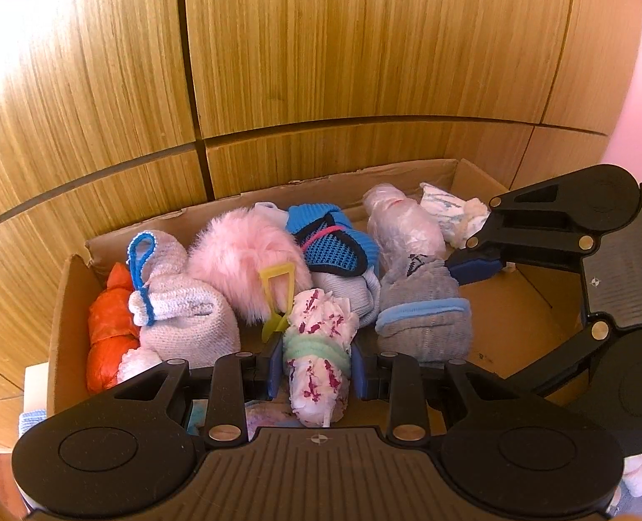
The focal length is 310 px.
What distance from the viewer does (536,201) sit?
12.5cm

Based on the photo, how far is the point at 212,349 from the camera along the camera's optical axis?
136 mm

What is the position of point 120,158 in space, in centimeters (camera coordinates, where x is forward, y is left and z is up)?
(16.1, 12.6, 6.5)

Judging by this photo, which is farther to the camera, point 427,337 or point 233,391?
point 427,337

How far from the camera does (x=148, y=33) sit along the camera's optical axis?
115 mm

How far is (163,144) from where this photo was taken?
166 mm

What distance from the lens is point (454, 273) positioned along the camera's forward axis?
0.141 meters

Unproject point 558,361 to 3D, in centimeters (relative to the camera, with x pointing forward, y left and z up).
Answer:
(7.4, -7.6, -3.2)

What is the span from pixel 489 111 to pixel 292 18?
0.180 m

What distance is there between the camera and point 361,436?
58mm

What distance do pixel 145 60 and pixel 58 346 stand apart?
15.8cm

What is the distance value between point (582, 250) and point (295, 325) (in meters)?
0.123

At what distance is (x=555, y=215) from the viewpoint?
10.9cm

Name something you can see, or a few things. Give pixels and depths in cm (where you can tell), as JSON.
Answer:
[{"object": "cardboard box", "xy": [478, 174], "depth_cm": 23.1}, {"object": "yellow tag", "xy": [278, 295], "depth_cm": 14.7}, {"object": "wood panel wall", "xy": [320, 70], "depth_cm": 16.3}, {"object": "mint band", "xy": [320, 341]}]

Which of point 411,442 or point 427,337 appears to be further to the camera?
point 427,337

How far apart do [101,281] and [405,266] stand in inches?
7.85

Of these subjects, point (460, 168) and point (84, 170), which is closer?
point (84, 170)

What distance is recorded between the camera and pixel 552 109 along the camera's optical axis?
250 millimetres
